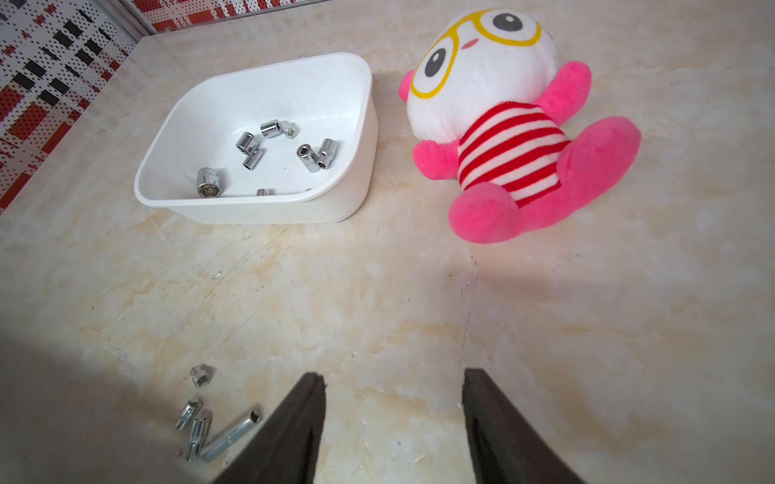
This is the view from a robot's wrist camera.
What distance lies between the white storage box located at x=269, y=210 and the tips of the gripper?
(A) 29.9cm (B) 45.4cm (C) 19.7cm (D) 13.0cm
C

